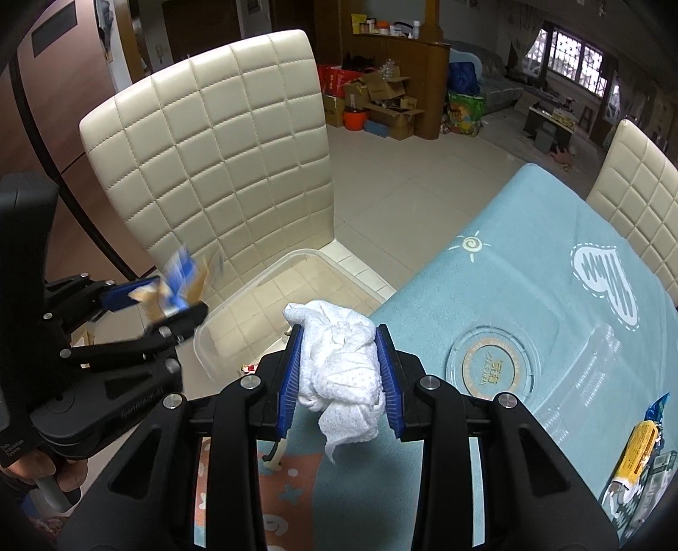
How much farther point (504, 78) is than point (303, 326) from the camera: 2860 mm.
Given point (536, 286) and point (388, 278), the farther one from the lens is point (388, 278).
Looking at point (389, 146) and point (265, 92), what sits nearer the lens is point (265, 92).
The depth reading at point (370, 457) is 148 mm.
